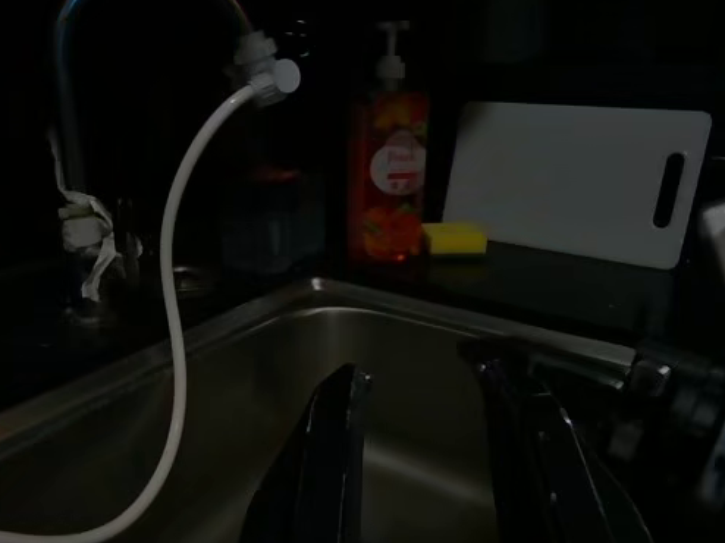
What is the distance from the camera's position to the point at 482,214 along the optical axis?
0.83 meters

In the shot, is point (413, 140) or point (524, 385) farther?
point (413, 140)

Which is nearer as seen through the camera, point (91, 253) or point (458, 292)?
point (91, 253)

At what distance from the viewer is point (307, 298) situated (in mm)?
675

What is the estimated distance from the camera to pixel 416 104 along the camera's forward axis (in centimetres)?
67.7

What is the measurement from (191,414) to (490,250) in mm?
440

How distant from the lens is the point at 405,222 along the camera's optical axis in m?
0.71

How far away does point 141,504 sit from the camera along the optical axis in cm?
44.9

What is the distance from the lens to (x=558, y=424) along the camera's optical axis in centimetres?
8.1

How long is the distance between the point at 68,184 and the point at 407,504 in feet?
1.48

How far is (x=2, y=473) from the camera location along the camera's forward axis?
0.40m

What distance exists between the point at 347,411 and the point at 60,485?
43.4 cm

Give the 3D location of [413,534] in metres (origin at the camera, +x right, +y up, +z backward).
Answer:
(0.052, -0.269, -0.593)

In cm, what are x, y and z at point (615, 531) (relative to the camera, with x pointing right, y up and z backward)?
(2.9, -3.0, -6.6)

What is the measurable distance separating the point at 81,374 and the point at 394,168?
389 mm

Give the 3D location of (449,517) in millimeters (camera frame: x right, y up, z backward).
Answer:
(92, -258, -610)

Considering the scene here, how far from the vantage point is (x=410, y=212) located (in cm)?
70.7

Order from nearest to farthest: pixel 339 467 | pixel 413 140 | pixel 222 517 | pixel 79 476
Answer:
pixel 339 467
pixel 79 476
pixel 222 517
pixel 413 140

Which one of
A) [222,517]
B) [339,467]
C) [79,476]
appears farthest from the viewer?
[222,517]

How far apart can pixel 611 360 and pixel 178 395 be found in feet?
1.29

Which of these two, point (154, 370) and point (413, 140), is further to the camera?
point (413, 140)

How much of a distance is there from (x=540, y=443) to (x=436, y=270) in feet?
2.06

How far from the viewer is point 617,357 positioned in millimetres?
550
